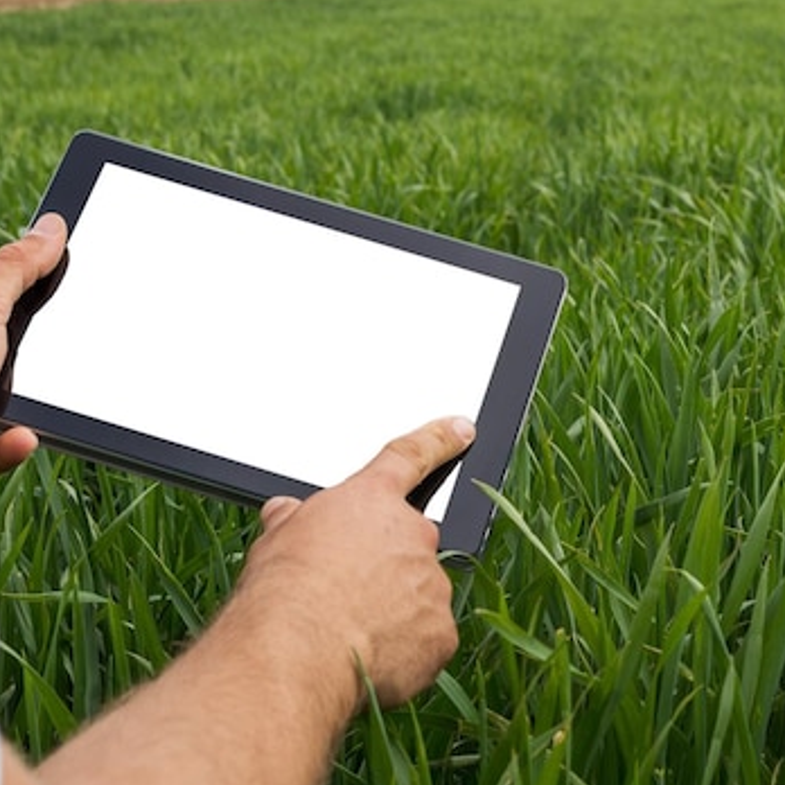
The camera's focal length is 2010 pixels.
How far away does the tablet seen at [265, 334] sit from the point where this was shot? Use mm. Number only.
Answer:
911
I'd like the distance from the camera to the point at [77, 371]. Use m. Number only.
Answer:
0.901
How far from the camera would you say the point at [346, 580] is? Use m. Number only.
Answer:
0.773
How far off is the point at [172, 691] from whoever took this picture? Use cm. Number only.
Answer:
70.3
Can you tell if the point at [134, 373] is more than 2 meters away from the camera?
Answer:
Nope.
